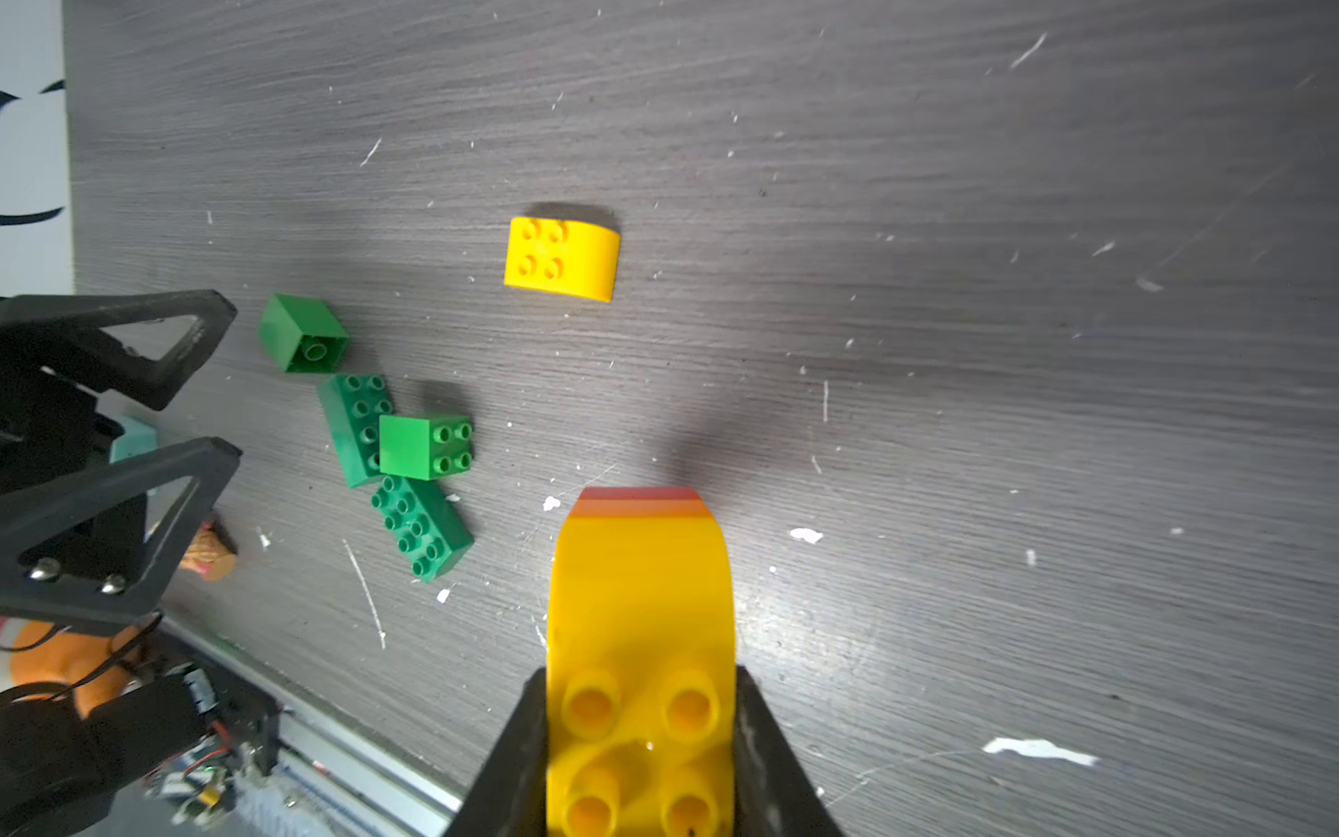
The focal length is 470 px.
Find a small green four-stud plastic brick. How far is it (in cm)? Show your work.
Position in the image: (304, 338)
Edges: (299, 372), (307, 298)
Size in pixels = √((307 − 299)² + (372 − 298)²) = 74 px
Actual size ≈ 4.8 cm
Distance from the camera = focal length × actual size ÷ size in pixels = 470 × 4.8 ÷ 74 = 30.5 cm
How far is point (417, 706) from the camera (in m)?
0.321
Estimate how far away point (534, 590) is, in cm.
27.4
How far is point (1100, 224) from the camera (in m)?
0.164
